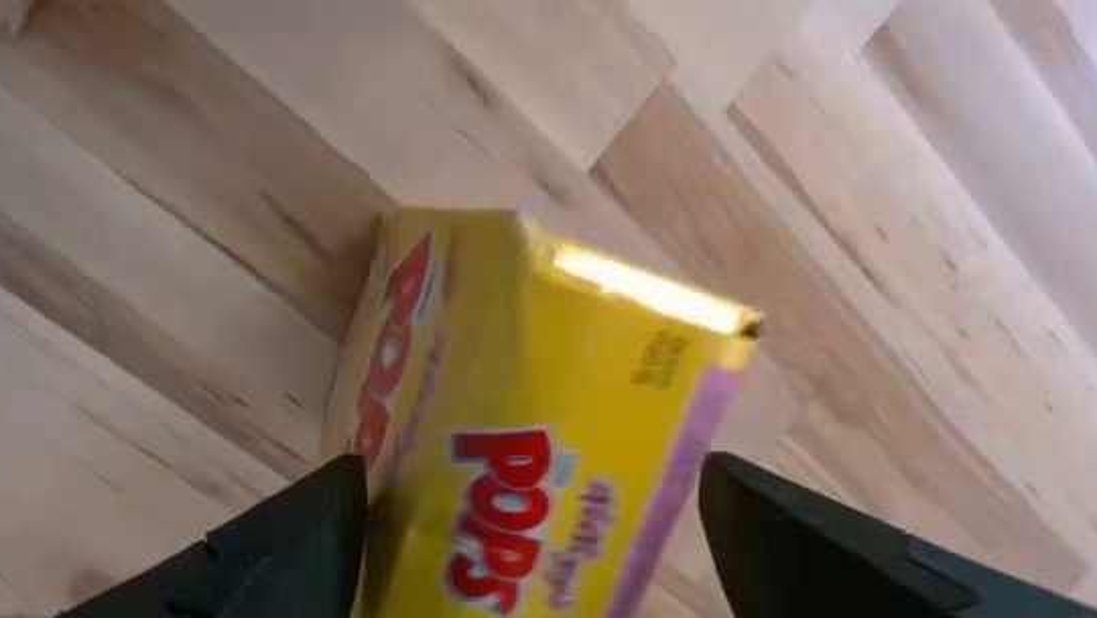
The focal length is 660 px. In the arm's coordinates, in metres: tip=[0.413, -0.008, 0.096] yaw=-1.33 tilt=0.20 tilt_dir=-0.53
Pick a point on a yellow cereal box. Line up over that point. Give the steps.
Yellow cereal box: pixel (527, 488)
Going straight down, the gripper lands at: (543, 479)
Gap right in the picture ≈ -0.008 m
Gap up in the picture ≈ 0.008 m
Picture right, in the arm's axes = (cos(yaw), sin(yaw)) = (cos(-1.33), sin(-1.33)) = (0.238, -0.971)
Picture up, in the arm's axes = (-sin(yaw), cos(yaw)) = (0.971, 0.238)
Move = gap right * picture right + gap up * picture up = -0.008 * (0.238, -0.971) + 0.008 * (0.971, 0.238) = (0.006, 0.010) m
Goal = tip + move = (0.413, -0.008) + (0.006, 0.010) = (0.419, 0.002) m
Distance to move = sqrt(0.006^2 + 0.010^2) = 0.012 m
Lined up already (within 0.02 m)? 0.012 < 0.02, so yes
